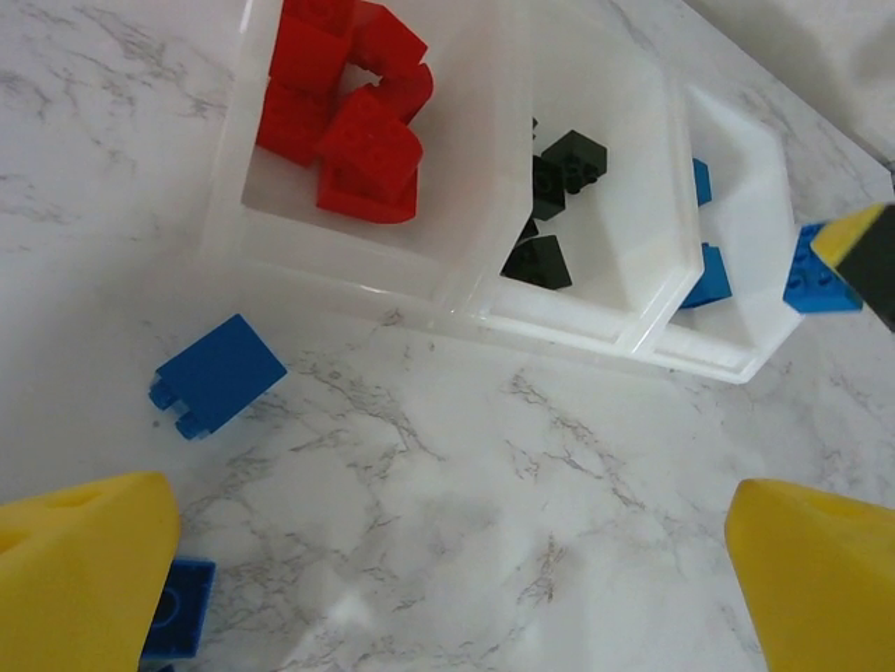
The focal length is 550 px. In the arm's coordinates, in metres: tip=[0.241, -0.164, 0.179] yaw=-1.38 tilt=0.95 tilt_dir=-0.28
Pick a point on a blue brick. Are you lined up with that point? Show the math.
Blue brick: pixel (175, 630)
Going straight down, the gripper lands at: (244, 499)
Error right in the image ≈ -0.024 m
Error up in the image ≈ -0.045 m
Image right, in the arm's axes = (cos(yaw), sin(yaw)) = (cos(-1.38), sin(-1.38)) = (0.190, -0.982)
Image up, in the arm's axes = (-sin(yaw), cos(yaw)) = (0.982, 0.190)
Move = error right · image right + error up · image up = -0.024 · (0.190, -0.982) + (-0.045) · (0.982, 0.190) = (-0.049, 0.015) m
Goal = tip + move = (0.241, -0.164) + (-0.049, 0.015) = (0.192, -0.149) m
Distance to move = √((-0.049)² + 0.015²) = 0.051 m
Lined up (within 0.02 m)? 0.051 ≥ 0.02, so no
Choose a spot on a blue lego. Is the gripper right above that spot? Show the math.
Blue lego: pixel (228, 367)
Going straight down, the gripper lands at: (244, 499)
Error right in the image ≈ -0.018 m
Error up in the image ≈ 0.049 m
Image right, in the arm's axes = (cos(yaw), sin(yaw)) = (cos(-1.38), sin(-1.38)) = (0.190, -0.982)
Image up, in the arm's axes = (-sin(yaw), cos(yaw)) = (0.982, 0.190)
Move = error right · image right + error up · image up = -0.018 · (0.190, -0.982) + 0.049 · (0.982, 0.190) = (0.045, 0.027) m
Goal = tip + move = (0.241, -0.164) + (0.045, 0.027) = (0.286, -0.137) m
Distance to move = √(0.045² + 0.027²) = 0.052 m
Lined up (within 0.02 m)? 0.052 ≥ 0.02, so no
